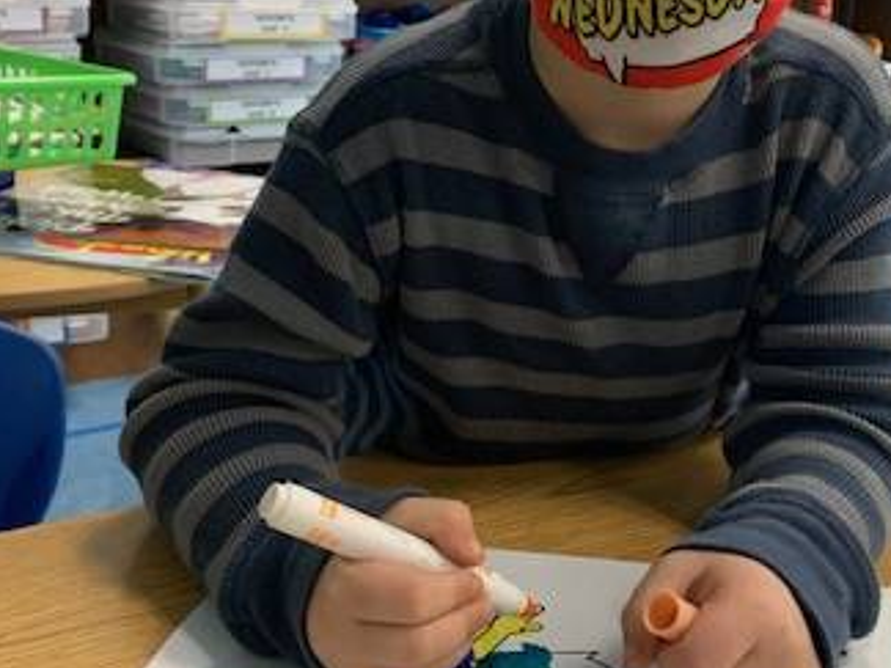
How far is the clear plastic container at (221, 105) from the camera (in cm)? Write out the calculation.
Edges: (127, 107), (307, 105)
Actual size ≈ 34.8 cm
Apparent size = √((307 - 127)² + (107 - 105)²) = 180 px
Focal length ≈ 1400 px
Depth = focal length · actual size / apparent size = 1400 · 34.8 / 180 = 270.7 cm
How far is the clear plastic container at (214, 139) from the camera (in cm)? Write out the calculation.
Edges: (124, 140), (280, 148)
Actual size ≈ 30.5 cm
Apparent size = √((280 - 124)² + (148 - 140)²) = 156 px
Depth = focal length · actual size / apparent size = 1400 · 30.5 / 156 = 273.7 cm
